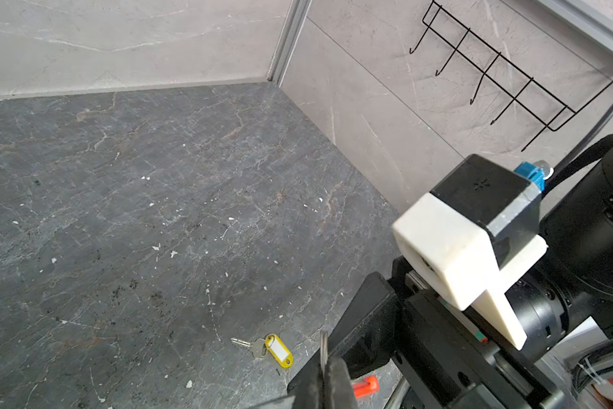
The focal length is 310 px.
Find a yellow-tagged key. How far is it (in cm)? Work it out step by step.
Pixel: (277, 348)
Edge pixels: (267, 336), (291, 365)
Size in pixels = sqrt((291 - 267)^2 + (365 - 336)^2) = 38 px
Actual size ≈ 4.9 cm
Depth = focal length * actual size / size in pixels = 310 * 4.9 / 38 = 40.0 cm
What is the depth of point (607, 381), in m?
0.65
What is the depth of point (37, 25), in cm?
48.4
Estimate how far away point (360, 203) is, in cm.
73.5
